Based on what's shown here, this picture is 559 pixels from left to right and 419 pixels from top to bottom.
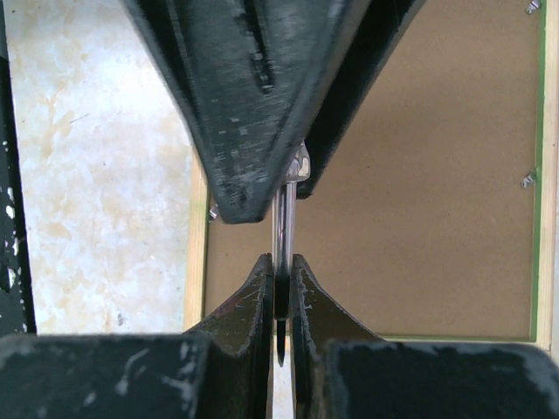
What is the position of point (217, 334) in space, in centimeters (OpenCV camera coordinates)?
(-1.2, 2.5, 7.6)

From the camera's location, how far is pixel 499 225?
345 millimetres

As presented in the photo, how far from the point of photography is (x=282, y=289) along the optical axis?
4.47 inches

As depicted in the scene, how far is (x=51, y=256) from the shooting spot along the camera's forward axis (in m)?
0.356

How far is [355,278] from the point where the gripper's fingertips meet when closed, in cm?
21.1

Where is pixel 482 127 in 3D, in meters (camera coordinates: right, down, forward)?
(0.192, -0.077, 0.349)

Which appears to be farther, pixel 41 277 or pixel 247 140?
pixel 41 277

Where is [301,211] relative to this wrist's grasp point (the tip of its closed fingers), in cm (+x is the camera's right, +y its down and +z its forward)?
(1.9, -1.9, 19.8)

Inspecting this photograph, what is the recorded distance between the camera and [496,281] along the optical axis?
34.3cm

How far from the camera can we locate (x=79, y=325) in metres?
0.354

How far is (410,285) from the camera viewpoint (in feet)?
1.128

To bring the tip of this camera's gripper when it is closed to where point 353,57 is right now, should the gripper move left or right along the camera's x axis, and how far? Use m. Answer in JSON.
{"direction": "right", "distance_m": 0.018}

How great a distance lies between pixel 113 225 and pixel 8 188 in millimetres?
103

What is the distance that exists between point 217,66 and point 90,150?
0.325m

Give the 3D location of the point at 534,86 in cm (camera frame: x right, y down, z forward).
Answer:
(24.4, -11.7, 34.9)

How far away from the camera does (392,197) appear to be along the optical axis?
13.67 inches

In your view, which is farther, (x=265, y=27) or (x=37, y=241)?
(x=37, y=241)

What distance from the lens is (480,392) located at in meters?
0.030

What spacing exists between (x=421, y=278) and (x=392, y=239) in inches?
1.78

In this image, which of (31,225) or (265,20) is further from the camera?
(31,225)

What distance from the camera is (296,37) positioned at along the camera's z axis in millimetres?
74

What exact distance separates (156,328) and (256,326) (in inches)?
12.00

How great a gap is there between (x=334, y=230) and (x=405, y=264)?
7.4 centimetres

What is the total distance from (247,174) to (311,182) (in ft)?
0.106

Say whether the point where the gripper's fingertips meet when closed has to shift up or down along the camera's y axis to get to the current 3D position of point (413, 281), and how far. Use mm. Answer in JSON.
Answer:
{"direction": "down", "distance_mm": 45}
